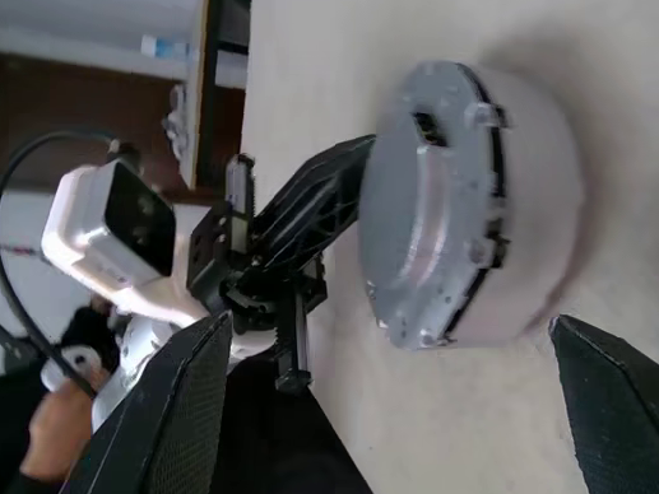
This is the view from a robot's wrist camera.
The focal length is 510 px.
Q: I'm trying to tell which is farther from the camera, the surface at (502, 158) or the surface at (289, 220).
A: the surface at (289, 220)
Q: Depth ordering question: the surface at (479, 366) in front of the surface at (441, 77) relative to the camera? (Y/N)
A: N
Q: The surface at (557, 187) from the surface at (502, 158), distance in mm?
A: 19mm
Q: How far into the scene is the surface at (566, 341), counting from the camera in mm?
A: 94mm
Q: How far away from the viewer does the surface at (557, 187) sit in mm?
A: 125mm
